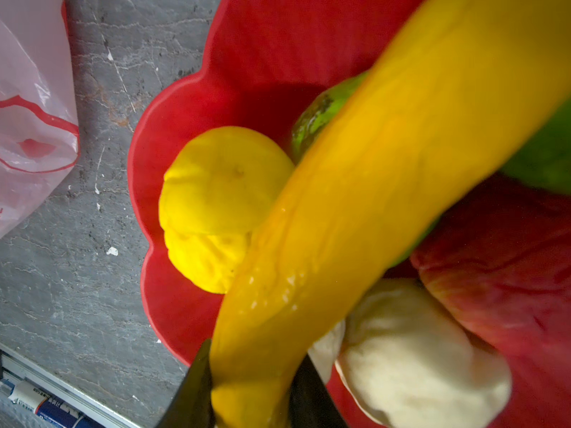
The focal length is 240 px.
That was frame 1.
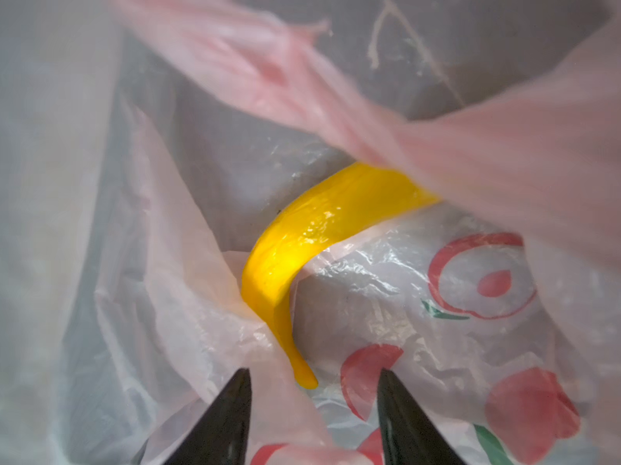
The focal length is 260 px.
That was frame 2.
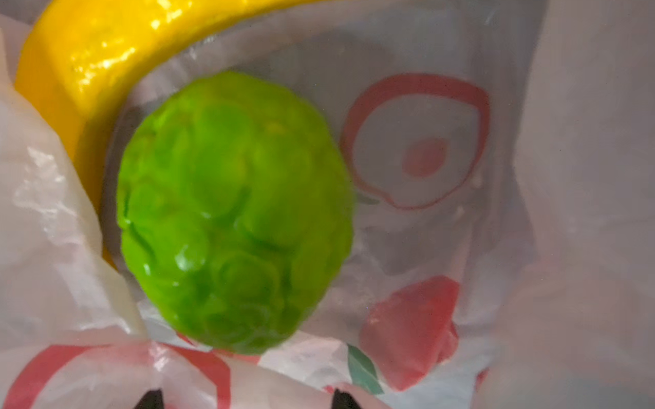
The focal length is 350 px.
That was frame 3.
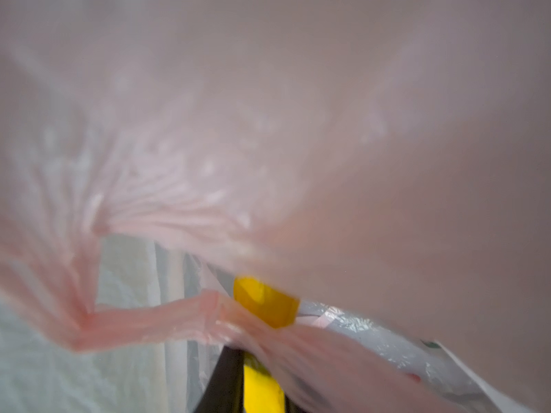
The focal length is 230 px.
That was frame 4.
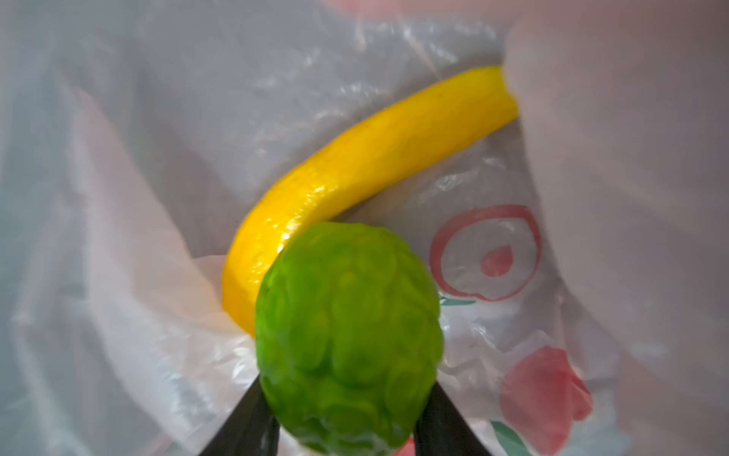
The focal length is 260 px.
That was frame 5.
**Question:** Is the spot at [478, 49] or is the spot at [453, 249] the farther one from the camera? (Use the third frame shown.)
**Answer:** That's the spot at [453, 249].

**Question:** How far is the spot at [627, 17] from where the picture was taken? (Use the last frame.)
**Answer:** 9.0 centimetres from the camera.

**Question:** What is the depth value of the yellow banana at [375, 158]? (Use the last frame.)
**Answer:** Approximately 10.0 centimetres.

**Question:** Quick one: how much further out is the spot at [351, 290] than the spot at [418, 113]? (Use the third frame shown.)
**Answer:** My estimate is 2.1 centimetres.

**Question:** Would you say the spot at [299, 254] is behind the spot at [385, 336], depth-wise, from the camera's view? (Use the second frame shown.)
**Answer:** no

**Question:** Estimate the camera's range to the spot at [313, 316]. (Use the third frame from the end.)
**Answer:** It's 15.0 centimetres away.

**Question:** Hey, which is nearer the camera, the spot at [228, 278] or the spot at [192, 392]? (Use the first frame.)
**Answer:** the spot at [192, 392]

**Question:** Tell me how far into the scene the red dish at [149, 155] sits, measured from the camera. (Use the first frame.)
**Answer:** Roughly 11.4 centimetres from the viewpoint.

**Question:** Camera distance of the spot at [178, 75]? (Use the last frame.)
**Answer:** It's roughly 13.3 centimetres from the lens.

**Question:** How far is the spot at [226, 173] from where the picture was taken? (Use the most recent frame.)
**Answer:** Estimated at 14.0 centimetres.

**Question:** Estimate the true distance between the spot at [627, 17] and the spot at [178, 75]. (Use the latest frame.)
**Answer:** Approximately 19.2 centimetres.

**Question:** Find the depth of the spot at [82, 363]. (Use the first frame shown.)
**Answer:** Maybe 24.5 centimetres.

